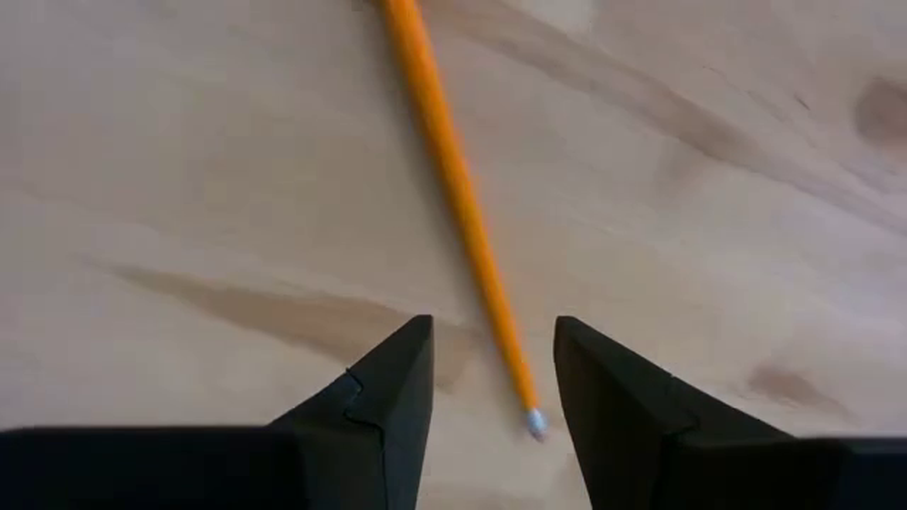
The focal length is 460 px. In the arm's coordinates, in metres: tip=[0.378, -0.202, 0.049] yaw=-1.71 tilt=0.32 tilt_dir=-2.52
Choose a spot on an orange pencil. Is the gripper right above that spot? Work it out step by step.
Orange pencil: pixel (457, 199)
Where the gripper would land: (457, 243)
Gap right in the picture ≈ 0.000 m
Gap up in the picture ≈ 0.016 m
Picture right, in the arm's axes = (cos(yaw), sin(yaw)) = (cos(-1.71), sin(-1.71)) = (-0.139, -0.990)
Picture up, in the arm's axes = (-sin(yaw), cos(yaw)) = (0.990, -0.139)
Move = gap right * picture right + gap up * picture up = 0.000 * (-0.139, -0.990) + 0.016 * (0.990, -0.139) = (0.016, -0.002) m
Target = tip + move = (0.378, -0.202) + (0.016, -0.002) = (0.394, -0.204) m
Distance to move = sqrt(0.016^2 + (-0.002)^2) = 0.016 m
Lined up (within 0.02 m)? 0.016 < 0.02, so yes
